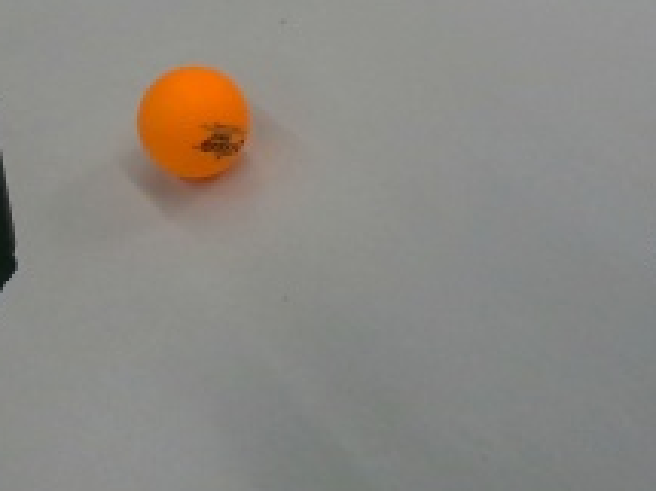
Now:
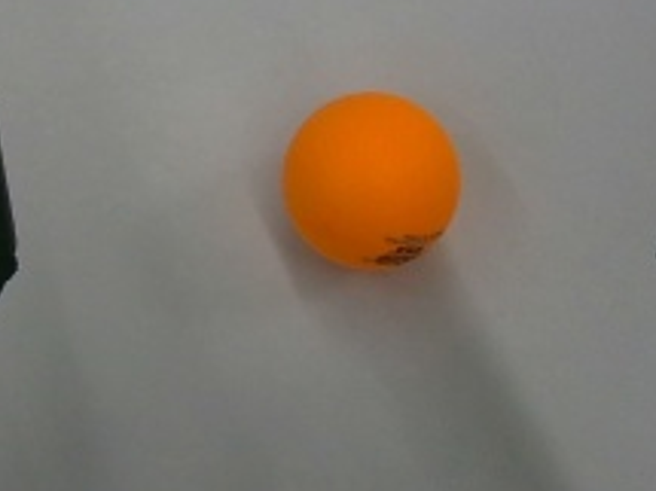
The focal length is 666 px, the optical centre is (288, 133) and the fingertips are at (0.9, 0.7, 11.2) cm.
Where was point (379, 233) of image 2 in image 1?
[196, 122]
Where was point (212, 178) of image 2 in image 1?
[93, 167]
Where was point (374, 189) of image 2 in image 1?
[190, 101]
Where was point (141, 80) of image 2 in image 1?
[36, 129]
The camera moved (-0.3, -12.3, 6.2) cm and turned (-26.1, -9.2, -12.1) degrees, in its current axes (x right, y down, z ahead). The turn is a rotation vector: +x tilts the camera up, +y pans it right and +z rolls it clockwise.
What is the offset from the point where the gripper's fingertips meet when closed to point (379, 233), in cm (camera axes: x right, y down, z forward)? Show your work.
In image 1: (196, 122)
Lens distortion: small
With the camera's turn undone = (196, 122) rotated by (26.1, 9.2, 12.1) degrees = (340, -214)
Parallax in y = -214 − 233 = -447 px
Pixels from centre = -214 − 133 = -347 px
Depth = (focal length × move down − pixels from centre × move ahead) ÷ parallax = (666 × (-12.3) − (-347) × 6.2) ÷ (-447) = (-8191.8 − (-2151.4)) ÷ (-447) = -6040.4 ÷ (-447) = 13.5 cm
Right of the camera = (x − centre x) × depth ÷ focal length = (379 − 288) × 13.5 ÷ 666 = 1.8 cm
Down from the camera = (y − centre y) × depth ÷ focal length = (233 − 133) × 13.5 ÷ 666 = 2.0 cm
Offset = (right, down, depth) − fingertips = (1.8, 2.0, 13.5) − (0.9, 0.7, 11.2) = (0.9, 1.3, 2.3) cm
Between the fingers? no
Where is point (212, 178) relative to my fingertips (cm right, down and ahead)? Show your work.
In image 1: (93, 167)
Lens distortion: small
With the camera's turn undone = (93, 167) rotated by (26.1, 9.2, 12.1) degrees = (224, -181)
Parallax in y = -181 − 178 = -359 px
Pixels from centre = -181 − 133 = -314 px
Depth = (focal length × move down − pixels from centre × move ahead) ÷ parallax = (666 × (-12.3) − (-314) × 6.2) ÷ (-359) = (-8191.8 − (-1946.8)) ÷ (-359) = -6245 ÷ (-359) = 17.4 cm
Right of the camera = (x − centre x) × depth ÷ focal length = (212 − 288) × 17.4 ÷ 666 = -2.0 cm
Down from the camera = (y − centre y) × depth ÷ focal length = (178 − 133) × 17.4 ÷ 666 = 1.2 cm
Offset = (right, down, depth) − fingertips = (-2.0, 1.2, 17.4) − (0.9, 0.7, 11.2) = (-2.9, 0.5, 6.2) cm
Between the fingers? no
